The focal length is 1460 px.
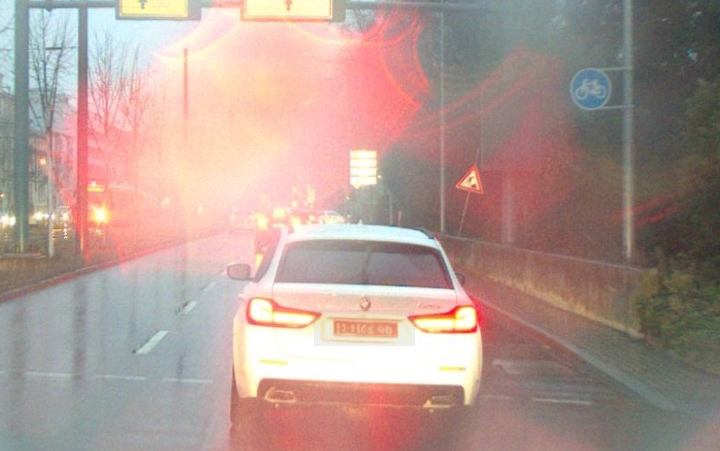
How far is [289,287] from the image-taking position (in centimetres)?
975

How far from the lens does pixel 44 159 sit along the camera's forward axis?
32.2m

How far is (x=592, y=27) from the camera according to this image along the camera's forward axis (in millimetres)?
22014

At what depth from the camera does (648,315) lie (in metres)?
18.0

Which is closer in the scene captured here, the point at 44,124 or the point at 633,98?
the point at 633,98

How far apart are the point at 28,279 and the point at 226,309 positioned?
2140 centimetres

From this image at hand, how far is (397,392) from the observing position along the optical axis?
967 centimetres

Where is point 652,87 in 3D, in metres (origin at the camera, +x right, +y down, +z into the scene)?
(4.36, -1.96, 21.97)

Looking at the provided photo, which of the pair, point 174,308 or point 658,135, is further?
point 658,135

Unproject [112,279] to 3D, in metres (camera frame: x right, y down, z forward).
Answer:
(-5.53, 1.14, 32.47)

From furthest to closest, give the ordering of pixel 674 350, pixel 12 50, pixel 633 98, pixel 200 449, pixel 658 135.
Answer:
pixel 12 50
pixel 658 135
pixel 633 98
pixel 674 350
pixel 200 449

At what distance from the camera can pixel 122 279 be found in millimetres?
32582

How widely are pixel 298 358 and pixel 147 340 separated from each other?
39.3 inches

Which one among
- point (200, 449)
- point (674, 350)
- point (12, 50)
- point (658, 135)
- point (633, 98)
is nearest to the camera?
point (200, 449)

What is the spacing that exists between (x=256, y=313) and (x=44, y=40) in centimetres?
2368

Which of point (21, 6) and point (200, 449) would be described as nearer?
point (200, 449)

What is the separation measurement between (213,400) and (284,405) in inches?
18.3

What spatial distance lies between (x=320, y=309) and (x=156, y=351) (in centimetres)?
112

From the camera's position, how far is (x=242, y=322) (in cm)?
959

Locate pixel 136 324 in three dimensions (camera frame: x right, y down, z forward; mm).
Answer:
(-1473, 621, 9575)

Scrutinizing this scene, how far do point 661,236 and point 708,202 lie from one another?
5.80 meters

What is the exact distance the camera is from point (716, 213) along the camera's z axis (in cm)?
1847

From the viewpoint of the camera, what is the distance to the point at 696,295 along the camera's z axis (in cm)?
1811
